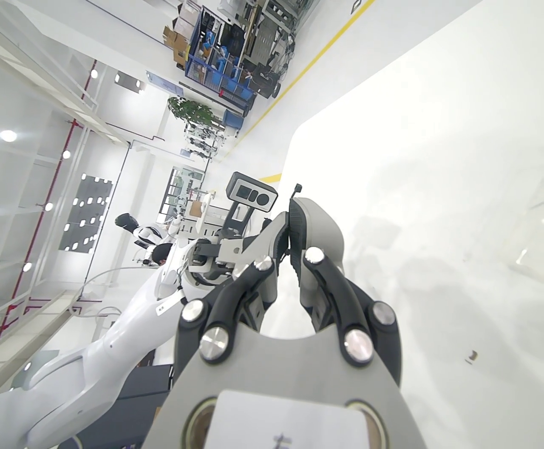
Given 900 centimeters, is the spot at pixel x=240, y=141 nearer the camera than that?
yes

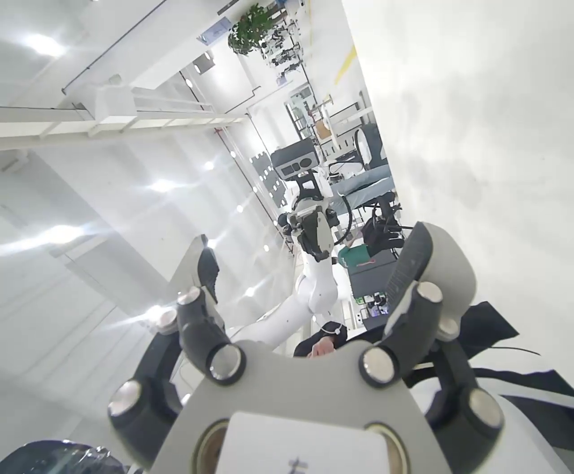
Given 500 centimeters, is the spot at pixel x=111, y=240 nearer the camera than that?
yes

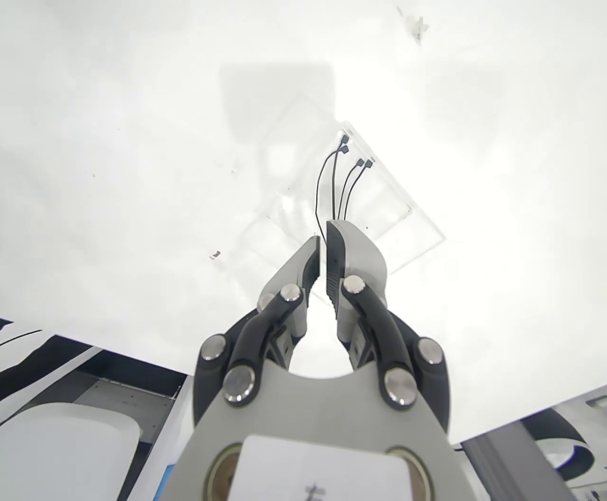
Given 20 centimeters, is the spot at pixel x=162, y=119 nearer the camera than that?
yes

